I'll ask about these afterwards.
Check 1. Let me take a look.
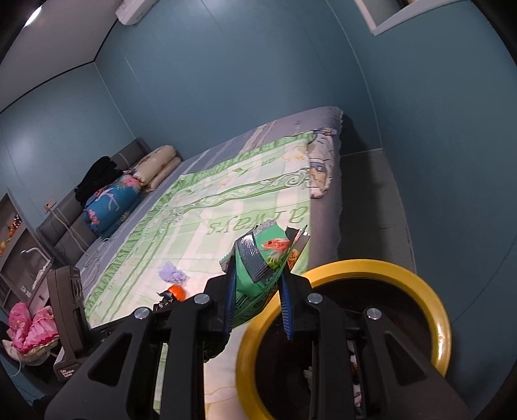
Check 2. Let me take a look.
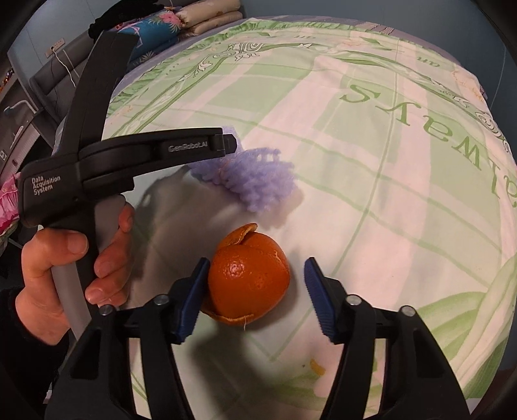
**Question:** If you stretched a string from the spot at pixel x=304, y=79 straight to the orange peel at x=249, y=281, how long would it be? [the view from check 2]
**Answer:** Just about 29.5cm.

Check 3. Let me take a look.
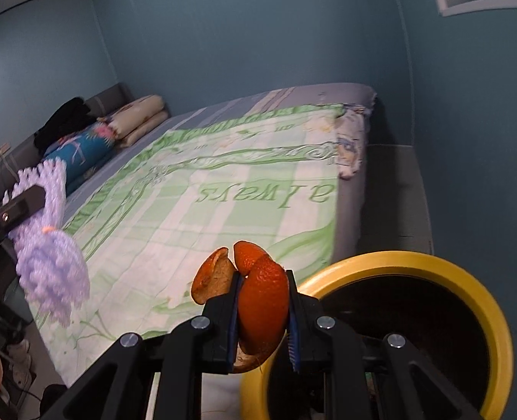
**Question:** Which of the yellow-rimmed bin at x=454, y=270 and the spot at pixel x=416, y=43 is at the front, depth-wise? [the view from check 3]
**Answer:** The yellow-rimmed bin at x=454, y=270 is closer to the camera.

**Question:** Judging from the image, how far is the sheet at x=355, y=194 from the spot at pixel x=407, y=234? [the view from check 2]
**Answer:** roughly 5.6cm

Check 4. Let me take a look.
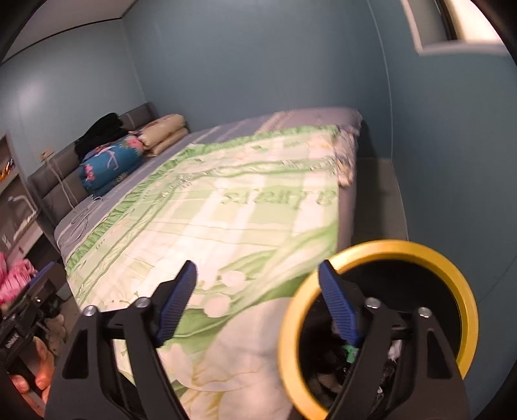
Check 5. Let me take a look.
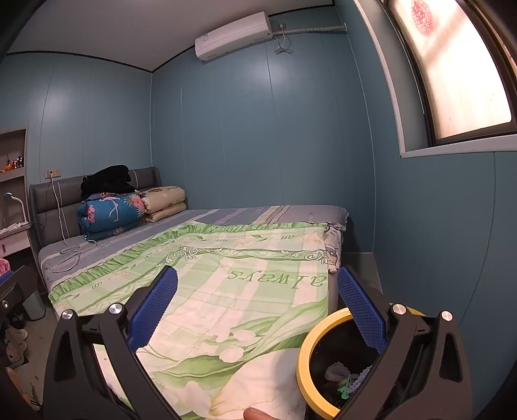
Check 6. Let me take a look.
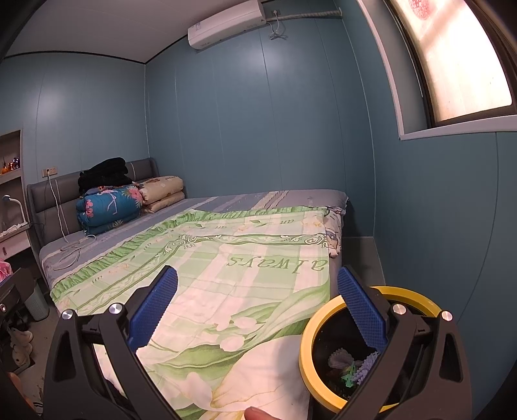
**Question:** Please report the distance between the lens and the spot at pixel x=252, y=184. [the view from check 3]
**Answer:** That's 56.4cm.

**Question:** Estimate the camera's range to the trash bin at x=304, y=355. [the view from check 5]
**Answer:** Roughly 25.0cm.

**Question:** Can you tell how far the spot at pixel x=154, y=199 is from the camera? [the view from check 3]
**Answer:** It's roughly 68.8cm from the lens.

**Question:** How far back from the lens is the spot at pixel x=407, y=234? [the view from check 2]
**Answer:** 12.3cm or so.

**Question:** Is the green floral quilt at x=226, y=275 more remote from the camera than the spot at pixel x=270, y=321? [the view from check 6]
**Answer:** yes

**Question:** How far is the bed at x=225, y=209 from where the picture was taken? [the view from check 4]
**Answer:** It's roughly 57.8cm from the lens.

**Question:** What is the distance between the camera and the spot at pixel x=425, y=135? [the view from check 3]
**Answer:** Somewhere near 95.3cm.

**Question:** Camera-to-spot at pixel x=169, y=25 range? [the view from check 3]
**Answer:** I'd estimate 144.8cm.

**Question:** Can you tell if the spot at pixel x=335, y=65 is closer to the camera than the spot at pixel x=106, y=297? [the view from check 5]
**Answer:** no

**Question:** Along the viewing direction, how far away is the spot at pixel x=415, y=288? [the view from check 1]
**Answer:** It's about 17.8cm away.

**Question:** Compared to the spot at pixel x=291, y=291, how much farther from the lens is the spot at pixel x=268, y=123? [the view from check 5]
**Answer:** By about 125.0cm.

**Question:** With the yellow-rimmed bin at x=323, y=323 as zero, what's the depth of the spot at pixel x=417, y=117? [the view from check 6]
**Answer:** About 32.9cm further away.

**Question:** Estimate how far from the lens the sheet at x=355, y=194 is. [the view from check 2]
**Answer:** Maybe 15.2cm.

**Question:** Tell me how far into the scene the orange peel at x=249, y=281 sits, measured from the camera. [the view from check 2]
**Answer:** Maybe 9.5cm.

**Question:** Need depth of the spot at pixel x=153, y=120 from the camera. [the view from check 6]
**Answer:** Around 230.4cm.

